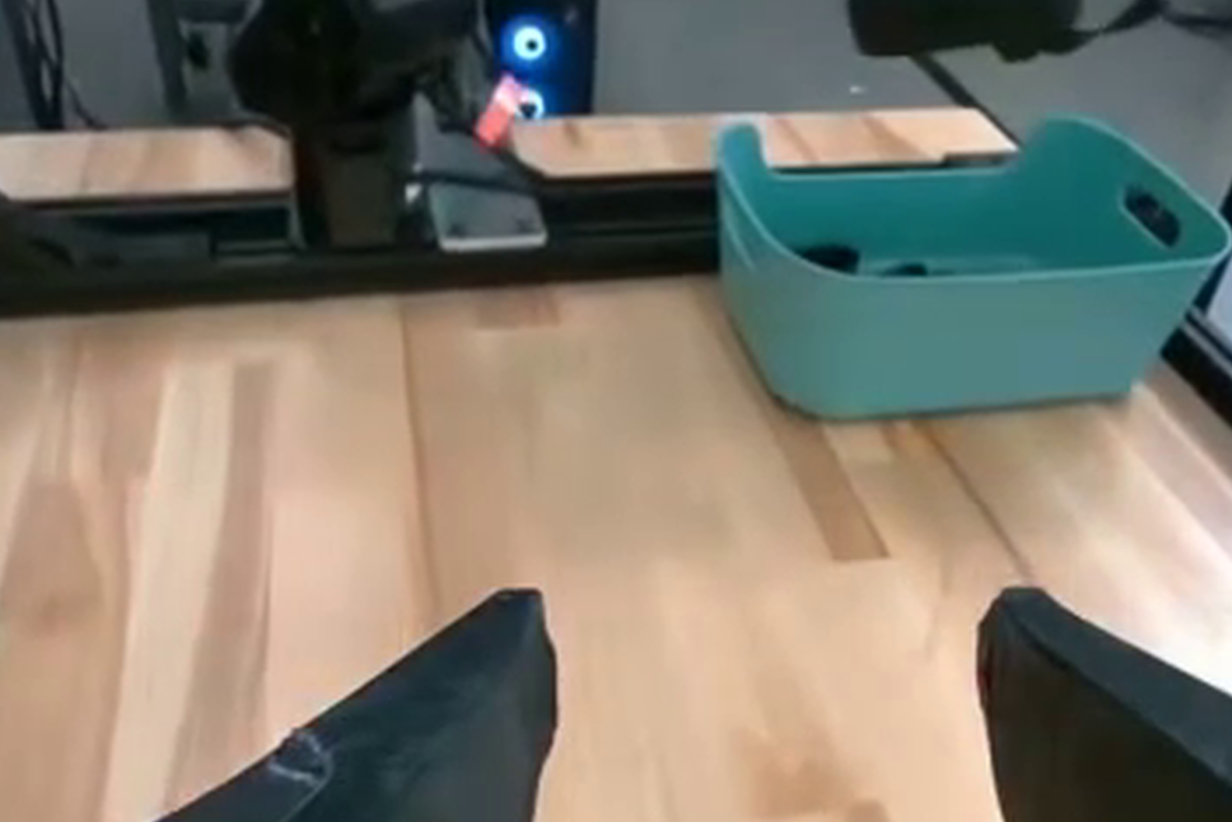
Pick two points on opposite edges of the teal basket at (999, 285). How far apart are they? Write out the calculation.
Actual size ≈ 19.8 cm
Edges: (723, 270), (1216, 264)
Size in pixels = sqrt((1216 - 723)^2 + (270 - 264)^2) = 493 px
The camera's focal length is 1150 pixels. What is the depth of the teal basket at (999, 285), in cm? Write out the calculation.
Distance from the camera = focal length * actual size / size in pixels = 1150 * 19.8 / 493 = 46.2 cm
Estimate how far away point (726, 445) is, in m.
0.463
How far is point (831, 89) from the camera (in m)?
2.895
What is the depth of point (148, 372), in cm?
46.9
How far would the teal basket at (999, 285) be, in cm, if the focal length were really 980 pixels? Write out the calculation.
Distance from the camera = focal length * actual size / size in pixels = 980 * 19.8 / 493 = 39.4 cm
